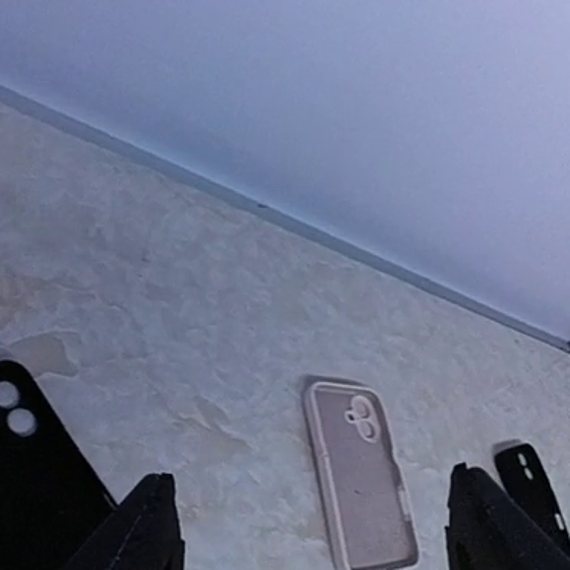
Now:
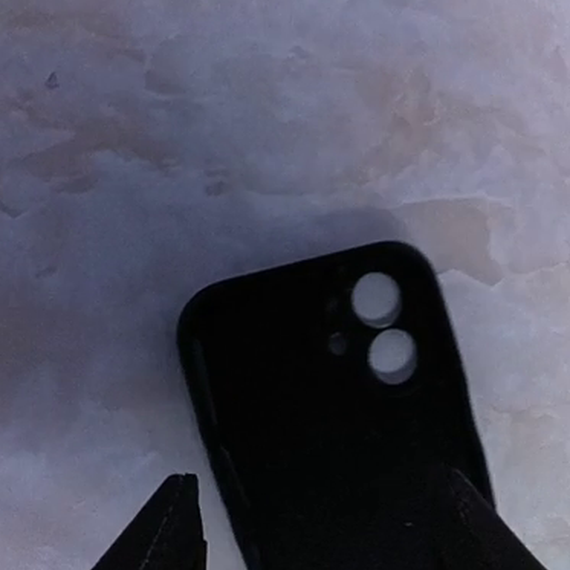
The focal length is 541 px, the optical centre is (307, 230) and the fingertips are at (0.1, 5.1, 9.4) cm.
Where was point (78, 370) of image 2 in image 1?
out of view
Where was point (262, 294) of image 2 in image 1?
out of view
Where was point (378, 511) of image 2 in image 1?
[40, 504]
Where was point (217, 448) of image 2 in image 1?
out of view
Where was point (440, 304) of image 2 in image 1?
[40, 392]
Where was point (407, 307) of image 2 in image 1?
[22, 396]
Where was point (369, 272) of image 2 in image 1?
out of view
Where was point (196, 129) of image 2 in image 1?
out of view
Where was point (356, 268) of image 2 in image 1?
out of view
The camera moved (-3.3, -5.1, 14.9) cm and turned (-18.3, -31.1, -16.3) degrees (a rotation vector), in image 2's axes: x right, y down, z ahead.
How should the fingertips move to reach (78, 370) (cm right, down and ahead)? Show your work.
Match in image 1: out of view, so can't triangulate
Depth by eye ≈ 12.9 cm
Right of the camera ≈ -6.0 cm
Down from the camera ≈ 3.6 cm
Offset = (right, down, depth) - fingertips = (-6.0, 3.6, 12.9) - (0.1, 5.1, 9.4) = (-6.1, -1.5, 3.5) cm
If I closed now, would that point be between the fingertips? no
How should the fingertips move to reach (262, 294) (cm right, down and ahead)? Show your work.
Match in image 1: out of view, so can't triangulate
Depth by eye ≈ 14.2 cm
Right of the camera = (x - centre x) × depth / focal length = (262 - 307) × 14.2 / 541 = -1.2 cm
Down from the camera = (y - centre y) × depth / focal length = (294 - 230) × 14.2 / 541 = 1.7 cm
Offset = (right, down, depth) - fingertips = (-1.2, 1.7, 14.2) - (0.1, 5.1, 9.4) = (-1.3, -3.4, 4.8) cm
If I closed now, would that point be between the fingertips? no
